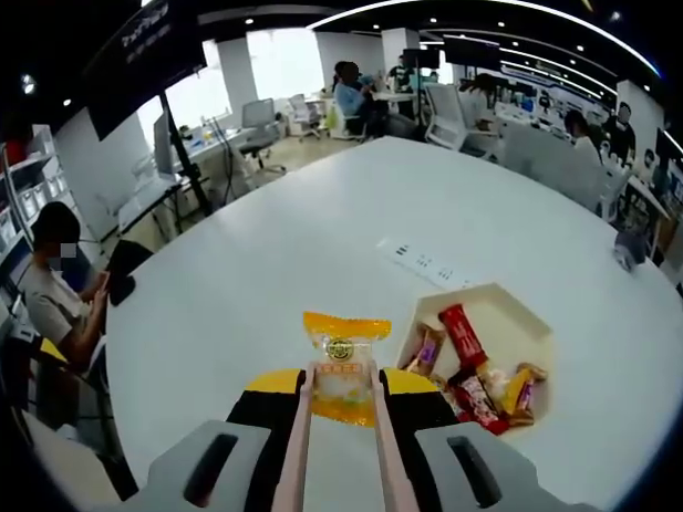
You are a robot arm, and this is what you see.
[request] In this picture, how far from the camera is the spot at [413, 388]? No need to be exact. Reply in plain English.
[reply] In this image, the depth of the spot at [413, 388] is roughly 8 centimetres.
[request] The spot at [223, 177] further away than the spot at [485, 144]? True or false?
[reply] True
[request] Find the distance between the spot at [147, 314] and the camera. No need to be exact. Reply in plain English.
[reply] In camera coordinates, the spot at [147, 314] has a depth of 34 centimetres.
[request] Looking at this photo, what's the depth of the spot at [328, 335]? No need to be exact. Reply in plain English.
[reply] The distance from the camera to the spot at [328, 335] is 12 centimetres.
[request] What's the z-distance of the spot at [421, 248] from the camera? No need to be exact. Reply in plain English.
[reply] The depth at the spot at [421, 248] is 38 centimetres.
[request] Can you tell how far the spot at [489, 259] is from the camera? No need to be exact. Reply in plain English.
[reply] Relative to the camera, the spot at [489, 259] sits at a depth of 34 centimetres.
